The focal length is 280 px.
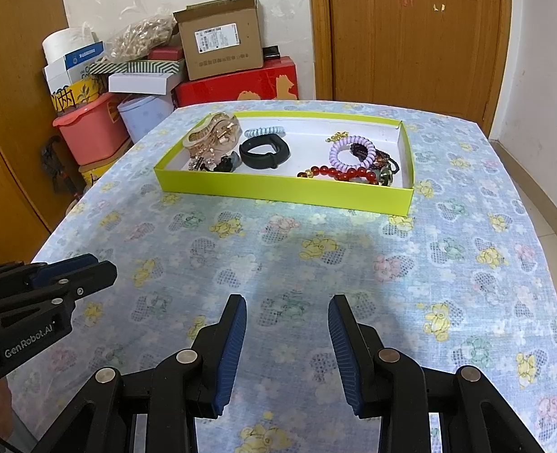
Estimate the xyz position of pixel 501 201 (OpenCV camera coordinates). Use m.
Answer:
(0.257, -0.031, 0.245)

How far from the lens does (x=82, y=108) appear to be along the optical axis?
66.7 centimetres

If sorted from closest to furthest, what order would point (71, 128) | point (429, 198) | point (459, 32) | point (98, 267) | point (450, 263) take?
point (98, 267)
point (450, 263)
point (429, 198)
point (71, 128)
point (459, 32)

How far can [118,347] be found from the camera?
180mm

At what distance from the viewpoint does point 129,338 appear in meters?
0.186

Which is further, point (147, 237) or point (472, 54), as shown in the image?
point (472, 54)

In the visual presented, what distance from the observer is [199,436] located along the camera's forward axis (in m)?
0.133

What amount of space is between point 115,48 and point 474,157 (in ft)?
3.027

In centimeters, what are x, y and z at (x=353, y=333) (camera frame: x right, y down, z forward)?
(2.5, 3.6, 8.8)

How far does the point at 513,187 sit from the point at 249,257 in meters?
0.334

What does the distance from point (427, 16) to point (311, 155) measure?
0.962m

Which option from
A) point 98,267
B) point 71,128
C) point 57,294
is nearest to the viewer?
point 57,294

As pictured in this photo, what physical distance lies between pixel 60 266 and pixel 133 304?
74mm

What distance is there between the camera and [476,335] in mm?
154

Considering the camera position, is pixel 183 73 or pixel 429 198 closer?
pixel 429 198

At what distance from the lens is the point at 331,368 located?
0.160m

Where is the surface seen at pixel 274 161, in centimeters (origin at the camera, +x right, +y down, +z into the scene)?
(-0.5, -7.4, 30.9)

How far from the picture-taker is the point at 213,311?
19.9cm

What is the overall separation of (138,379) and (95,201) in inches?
13.78

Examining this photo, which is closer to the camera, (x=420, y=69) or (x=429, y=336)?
(x=429, y=336)

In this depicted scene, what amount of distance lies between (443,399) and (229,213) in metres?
0.245

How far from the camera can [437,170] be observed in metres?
0.291

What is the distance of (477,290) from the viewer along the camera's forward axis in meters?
0.179
